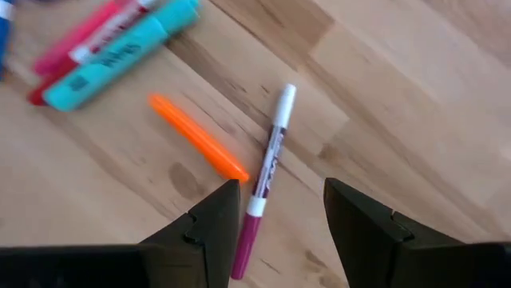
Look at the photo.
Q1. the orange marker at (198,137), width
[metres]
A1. 0.014 metres

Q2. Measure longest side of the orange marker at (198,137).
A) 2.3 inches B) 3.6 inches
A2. B

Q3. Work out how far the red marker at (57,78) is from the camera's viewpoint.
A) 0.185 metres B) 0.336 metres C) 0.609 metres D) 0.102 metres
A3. A

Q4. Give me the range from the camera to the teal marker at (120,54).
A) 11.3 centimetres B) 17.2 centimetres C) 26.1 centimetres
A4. B

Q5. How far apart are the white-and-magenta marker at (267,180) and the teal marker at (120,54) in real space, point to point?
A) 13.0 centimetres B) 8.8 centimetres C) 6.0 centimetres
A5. A

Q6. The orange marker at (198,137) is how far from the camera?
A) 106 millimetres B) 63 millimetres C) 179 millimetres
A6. C

